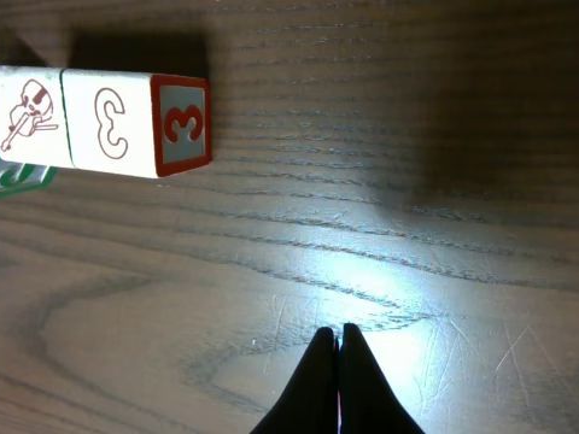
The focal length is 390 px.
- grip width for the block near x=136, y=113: 28 millimetres
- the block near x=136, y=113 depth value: 107 millimetres
